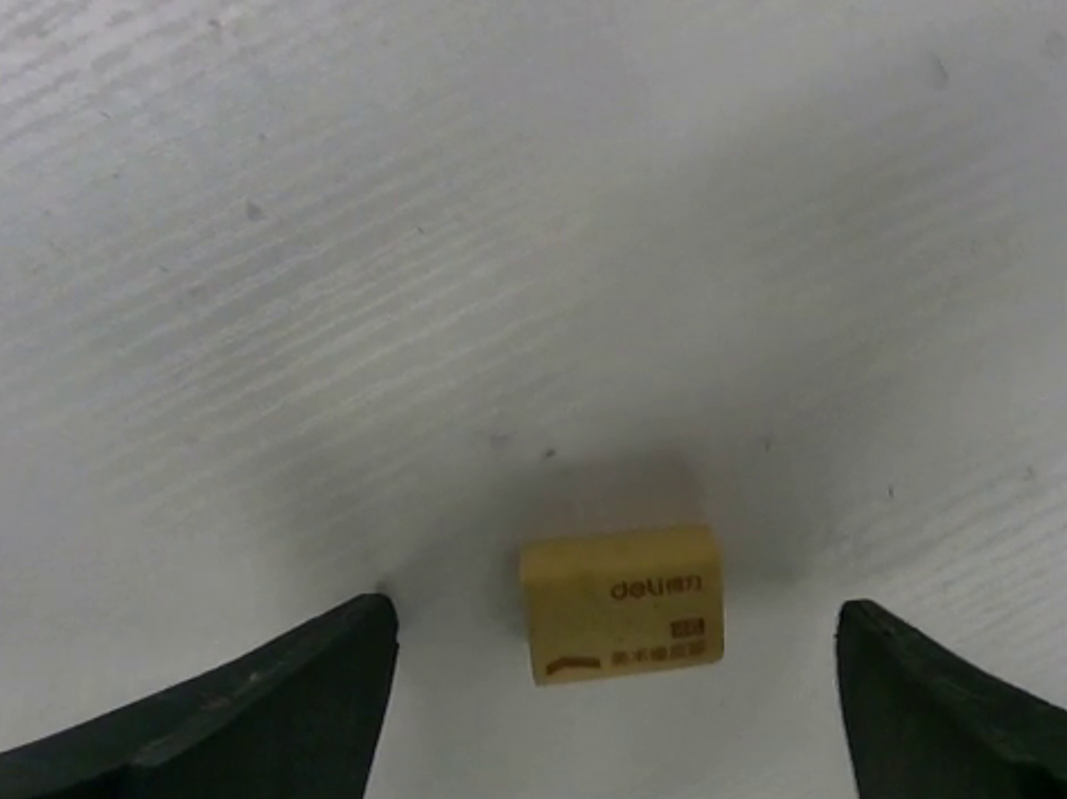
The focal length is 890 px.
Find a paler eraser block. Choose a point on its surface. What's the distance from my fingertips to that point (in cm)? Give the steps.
Where the fingertips would meet: at (610, 613), depth ~ 14.9 cm
Paler eraser block: at (619, 601), depth ~ 14.1 cm
Forward = object depth - fingertip depth = 14.1 - 14.9 = -0.8 cm
Right of the fingertips ~ 0.2 cm
Down from the fingertips ~ -0.3 cm
Total distance = sqrt(forward**2 + right**2 + down**2) = sqrt((-0.8)**2 + 0.2**2 + (-0.3)**2) = 0.9 cm
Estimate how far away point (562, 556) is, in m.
0.142
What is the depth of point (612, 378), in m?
0.137
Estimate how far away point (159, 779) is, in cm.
7.8
